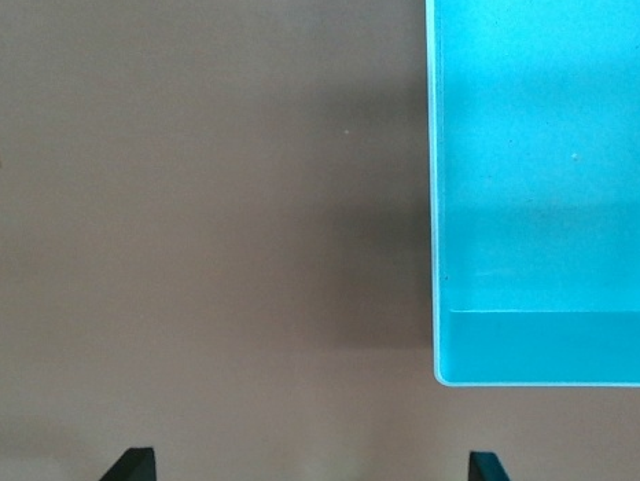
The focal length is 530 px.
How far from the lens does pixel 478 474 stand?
0.13 m

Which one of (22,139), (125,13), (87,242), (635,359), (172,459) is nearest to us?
(635,359)

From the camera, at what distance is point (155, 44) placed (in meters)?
0.46

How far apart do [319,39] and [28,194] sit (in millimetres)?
330

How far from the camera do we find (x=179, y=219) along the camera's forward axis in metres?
0.53

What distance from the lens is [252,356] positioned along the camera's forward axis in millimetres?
580

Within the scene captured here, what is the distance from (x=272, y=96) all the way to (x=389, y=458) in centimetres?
42.3

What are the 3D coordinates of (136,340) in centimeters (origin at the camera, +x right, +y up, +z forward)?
(-20.4, -11.2, 59.9)

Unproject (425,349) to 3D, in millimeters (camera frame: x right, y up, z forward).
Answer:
(109, -113, 537)

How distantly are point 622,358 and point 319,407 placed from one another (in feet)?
1.05

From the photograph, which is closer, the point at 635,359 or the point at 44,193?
the point at 635,359

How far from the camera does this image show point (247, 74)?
45.8 centimetres

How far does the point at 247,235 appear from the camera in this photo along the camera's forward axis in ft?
1.71

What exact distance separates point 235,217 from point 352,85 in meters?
0.17

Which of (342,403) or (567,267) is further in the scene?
(342,403)

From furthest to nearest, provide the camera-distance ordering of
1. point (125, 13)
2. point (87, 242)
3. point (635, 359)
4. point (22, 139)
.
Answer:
point (87, 242) > point (22, 139) > point (125, 13) > point (635, 359)

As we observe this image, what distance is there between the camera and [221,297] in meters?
0.56

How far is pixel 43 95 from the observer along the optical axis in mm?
500

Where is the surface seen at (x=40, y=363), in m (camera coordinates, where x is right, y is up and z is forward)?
(-0.331, -0.147, 0.640)

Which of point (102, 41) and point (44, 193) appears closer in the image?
point (102, 41)

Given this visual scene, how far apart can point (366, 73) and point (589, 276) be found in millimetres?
272

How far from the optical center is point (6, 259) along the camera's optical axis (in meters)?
0.58

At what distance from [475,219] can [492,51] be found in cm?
14.0
